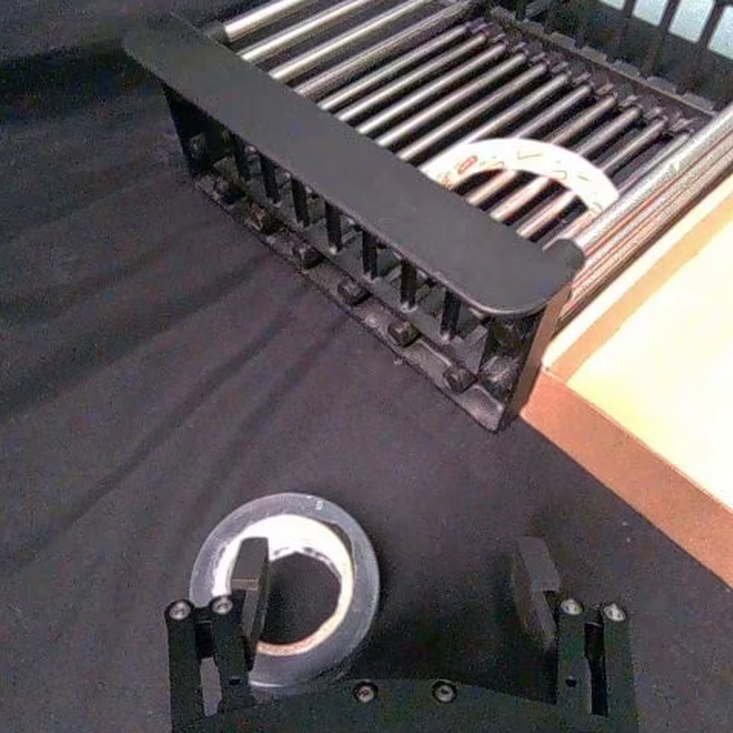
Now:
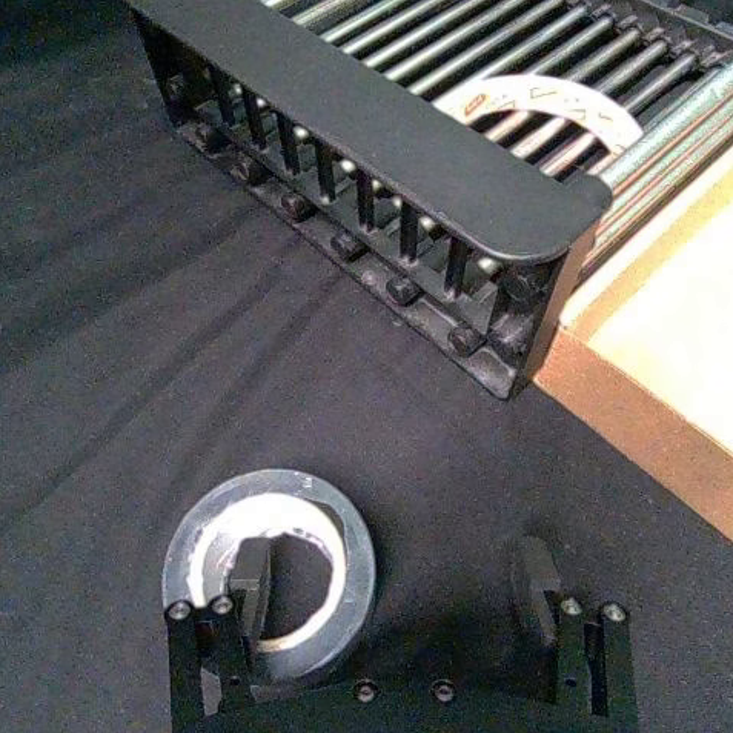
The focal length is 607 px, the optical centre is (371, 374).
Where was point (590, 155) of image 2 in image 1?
[571, 211]
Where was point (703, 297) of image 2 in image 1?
[672, 339]
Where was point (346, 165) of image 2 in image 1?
[350, 221]
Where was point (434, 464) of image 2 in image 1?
[431, 490]
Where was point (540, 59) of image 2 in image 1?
[525, 122]
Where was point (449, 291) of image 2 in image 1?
[444, 334]
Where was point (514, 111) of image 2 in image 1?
[502, 170]
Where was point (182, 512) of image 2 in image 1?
[205, 532]
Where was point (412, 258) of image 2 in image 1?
[411, 304]
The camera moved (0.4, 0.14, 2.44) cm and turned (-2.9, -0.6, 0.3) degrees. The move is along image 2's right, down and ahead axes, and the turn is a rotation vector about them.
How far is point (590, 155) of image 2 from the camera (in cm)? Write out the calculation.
Match in image 1: (571, 211)
Lens distortion: small
With the camera's turn undone = (571, 211) rotated by (2.9, 0.6, -0.3) degrees = (580, 176)
Parallax in y = 176 - 155 = 21 px
Pixels from centre = 176 - 374 = -198 px
Depth = (focal length * move down - pixels from centre * move ahead) / parallax = (607 * 0.14 - (-198) * 2.44) / 21 = (84.98 - (-483.12)) / 21 = 568.1 / 21 = 27.1 cm
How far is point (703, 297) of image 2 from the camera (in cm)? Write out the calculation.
Match in image 1: (672, 339)
Lens distortion: small
With the camera's turn undone = (672, 339) rotated by (2.9, 0.6, -0.3) degrees = (681, 306)
Parallax in x = 681 - 703 = -22 px
Pixels from centre = 681 - 371 = 310 px
Depth = (focal length * move right - pixels from centre * move ahead) / parallax = (607 * 0.4 - 310 * 2.44) / (-22) = (242.8 - 756.4) / (-22) = -513.6 / (-22) = 23.3 cm
